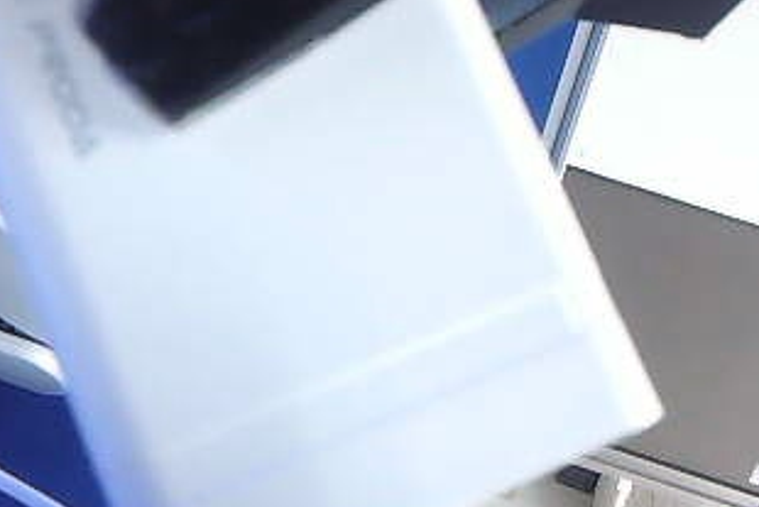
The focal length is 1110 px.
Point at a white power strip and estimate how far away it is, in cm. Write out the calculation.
Position in the image: (321, 300)
Endpoints: (20, 249), (491, 36)
Size in the image = sqrt((491 - 20)^2 + (249 - 36)^2) = 517 px
Actual size: about 4.4 cm
Depth = focal length * actual size / size in the image = 1110 * 4.4 / 517 = 9.4 cm
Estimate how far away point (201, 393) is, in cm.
8.7
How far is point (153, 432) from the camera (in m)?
0.09
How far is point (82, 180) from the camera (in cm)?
8.9
